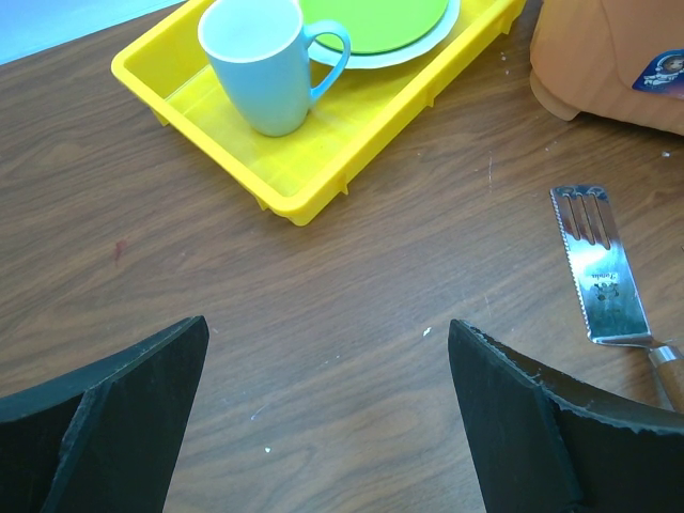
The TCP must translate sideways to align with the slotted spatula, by twenty-two centimetres to the right.
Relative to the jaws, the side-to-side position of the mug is seven centimetres to the left.
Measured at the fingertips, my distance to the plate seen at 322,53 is thirty-three centimetres.
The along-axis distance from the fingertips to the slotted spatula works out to ten centimetres.
